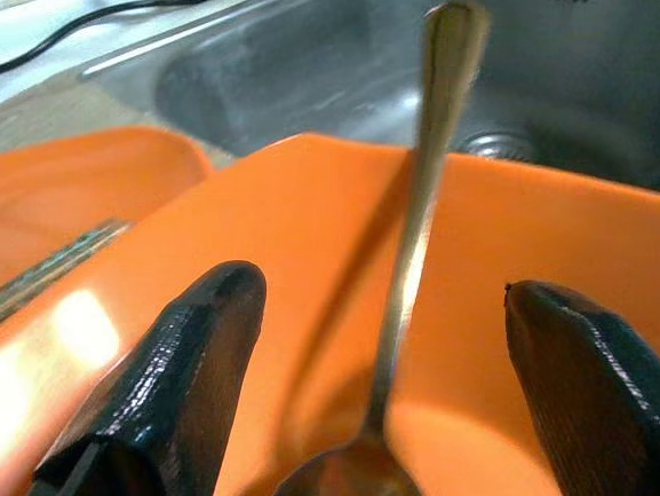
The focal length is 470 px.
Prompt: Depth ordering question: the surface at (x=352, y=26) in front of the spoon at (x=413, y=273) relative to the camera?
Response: No

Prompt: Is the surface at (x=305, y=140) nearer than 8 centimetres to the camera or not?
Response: No

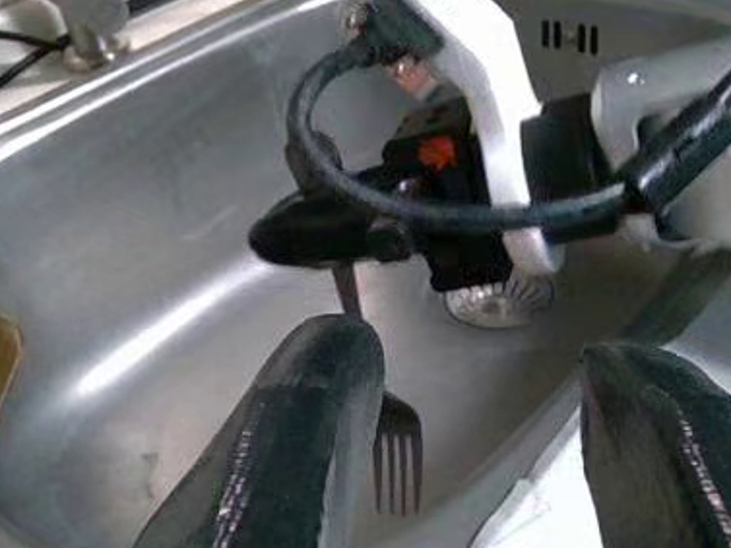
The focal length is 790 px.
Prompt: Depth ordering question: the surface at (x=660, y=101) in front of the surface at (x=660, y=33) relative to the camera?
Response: Yes

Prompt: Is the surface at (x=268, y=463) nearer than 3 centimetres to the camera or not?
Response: No

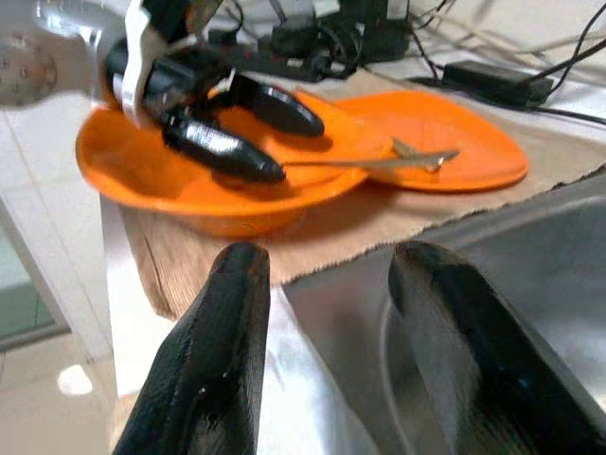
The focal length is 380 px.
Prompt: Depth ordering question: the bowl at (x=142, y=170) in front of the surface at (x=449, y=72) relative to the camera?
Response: Yes

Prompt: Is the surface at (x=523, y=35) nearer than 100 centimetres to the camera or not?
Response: Yes

